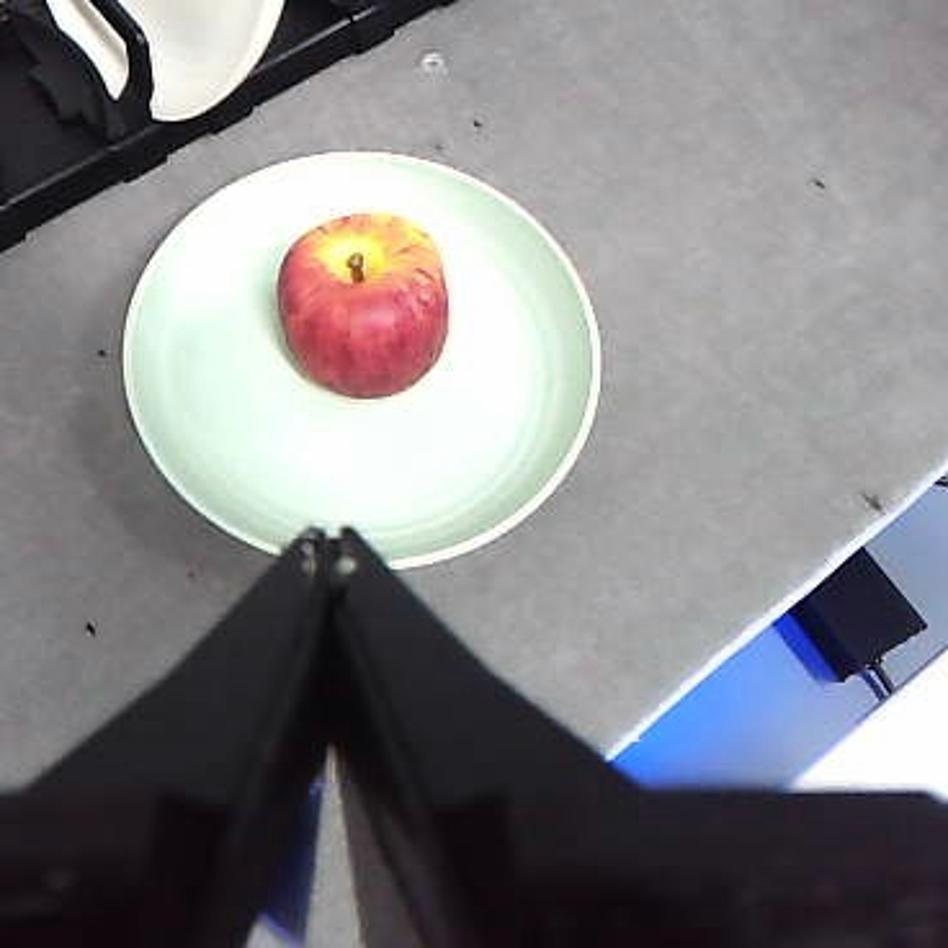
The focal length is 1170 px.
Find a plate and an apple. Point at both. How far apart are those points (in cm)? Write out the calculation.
Plate: at (444, 464), depth ≈ 48.1 cm
Apple: at (364, 284), depth ≈ 45.2 cm
Offset across the image ≈ 8.1 cm
Depth offset = 48.1 − 45.2 = 2.9 cm
Distance = √(offset across the image² + depth offset²) = √(8.1² + 2.9²) = 8.6 cm
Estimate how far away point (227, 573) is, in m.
0.468
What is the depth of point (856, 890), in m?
0.052
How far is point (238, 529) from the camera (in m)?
0.455
